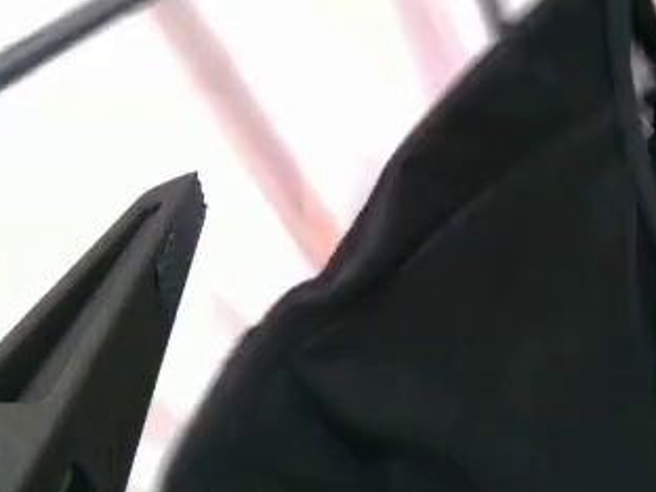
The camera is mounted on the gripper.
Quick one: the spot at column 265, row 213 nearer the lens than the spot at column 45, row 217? No
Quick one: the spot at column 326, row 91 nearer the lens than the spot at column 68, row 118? No
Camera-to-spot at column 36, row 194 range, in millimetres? It's 1044 mm away.
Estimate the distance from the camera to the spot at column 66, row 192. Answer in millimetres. I'd estimate 1063 mm.
